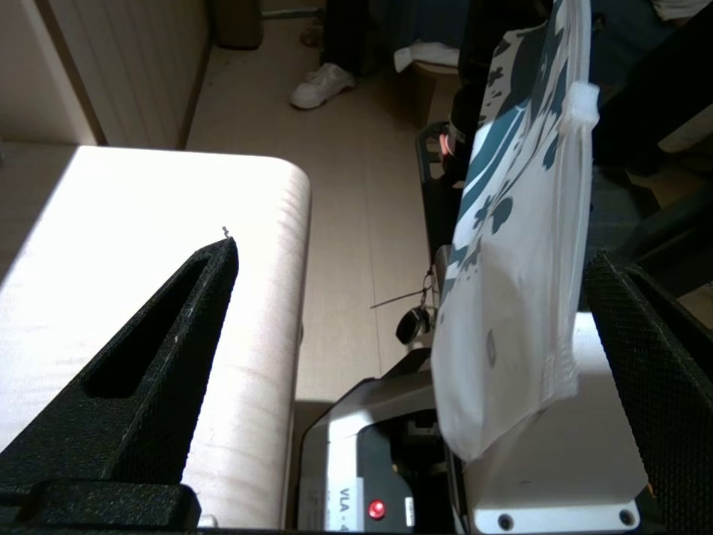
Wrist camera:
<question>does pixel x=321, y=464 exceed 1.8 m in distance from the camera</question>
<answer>no</answer>
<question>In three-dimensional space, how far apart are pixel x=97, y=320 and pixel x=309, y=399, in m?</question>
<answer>0.821 m</answer>
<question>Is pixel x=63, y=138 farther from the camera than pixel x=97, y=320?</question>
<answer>yes</answer>
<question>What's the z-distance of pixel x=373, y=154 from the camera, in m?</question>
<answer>1.640 m</answer>
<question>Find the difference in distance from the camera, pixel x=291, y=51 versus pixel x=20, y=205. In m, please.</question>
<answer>1.566 m</answer>
